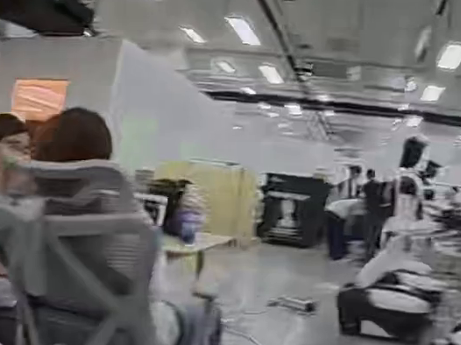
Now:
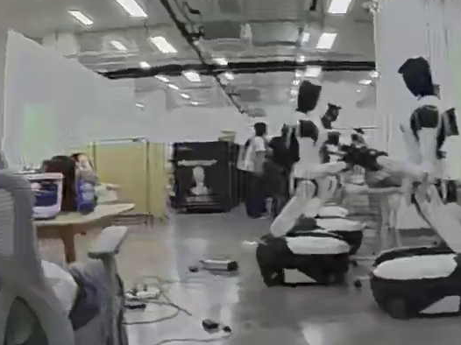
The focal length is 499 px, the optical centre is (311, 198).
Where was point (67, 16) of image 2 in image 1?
[180, 32]
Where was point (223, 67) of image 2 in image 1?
[325, 104]
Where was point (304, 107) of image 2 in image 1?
[407, 162]
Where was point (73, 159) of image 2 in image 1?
[180, 187]
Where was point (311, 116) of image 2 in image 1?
[412, 173]
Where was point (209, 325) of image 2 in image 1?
out of view
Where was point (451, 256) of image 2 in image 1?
out of view
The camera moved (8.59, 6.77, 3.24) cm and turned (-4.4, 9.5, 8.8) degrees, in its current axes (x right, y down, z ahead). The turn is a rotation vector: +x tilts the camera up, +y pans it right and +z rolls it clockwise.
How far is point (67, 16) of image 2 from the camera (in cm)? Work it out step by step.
Match in image 1: (180, 32)
Lens distortion: too large to triangulate
Estimated depth ≈ 711.1 cm
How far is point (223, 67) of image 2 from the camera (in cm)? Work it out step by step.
Match in image 1: (325, 104)
Lens distortion: small
Corrected for the turn = (325, 104) rotated by (4.4, -9.5, -8.8) degrees = (224, 68)
Parallax in x = 224 − 223 = 1 px, too small to triangulate
Estimated depth ≈ 765.9 cm
